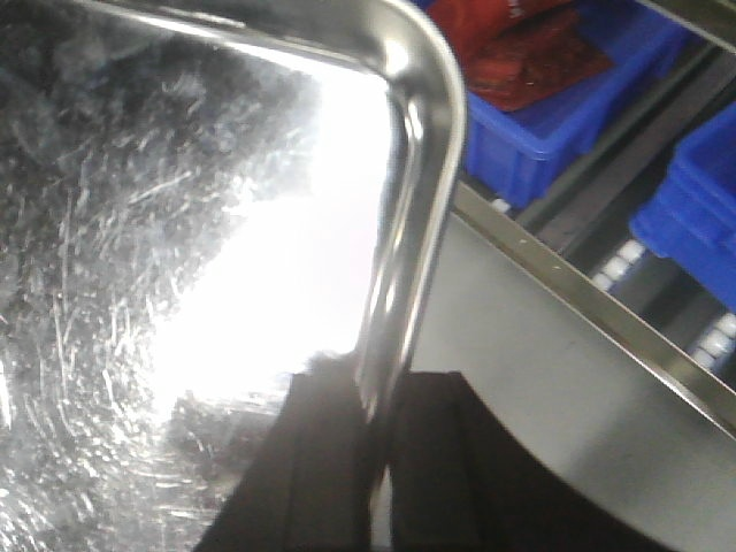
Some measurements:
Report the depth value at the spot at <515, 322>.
939 millimetres from the camera.
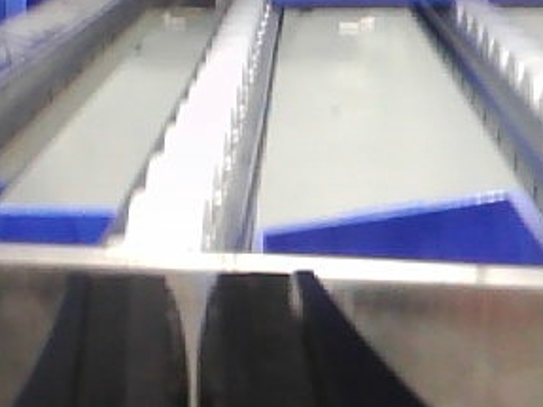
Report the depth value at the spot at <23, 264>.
174 millimetres from the camera.
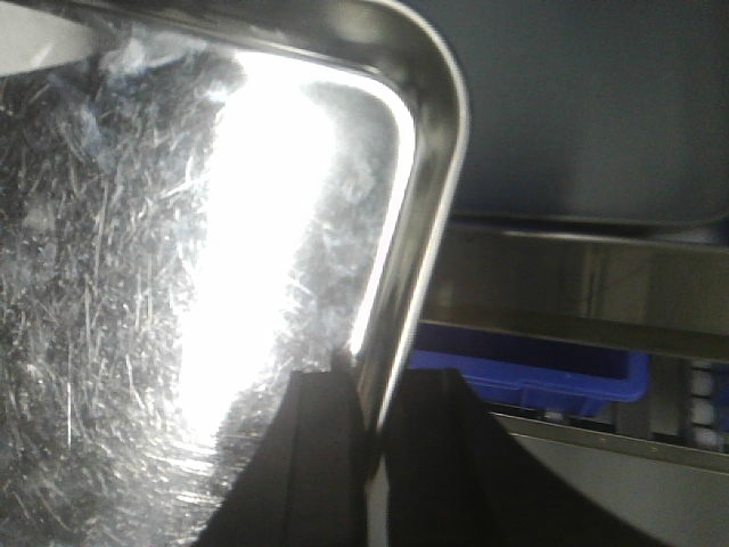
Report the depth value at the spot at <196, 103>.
153 millimetres from the camera.
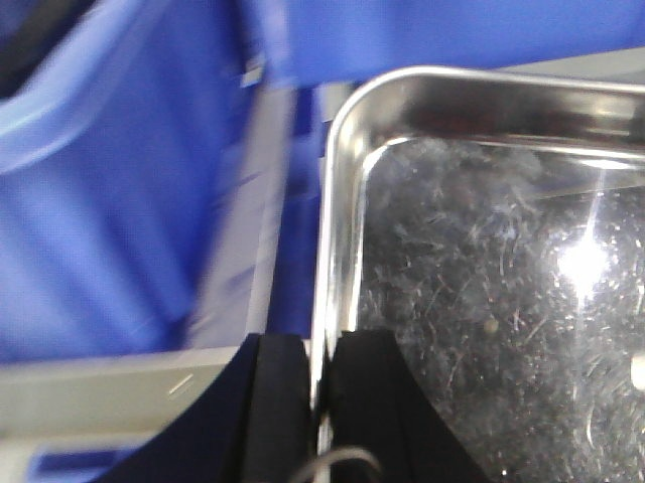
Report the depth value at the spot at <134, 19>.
250 millimetres from the camera.
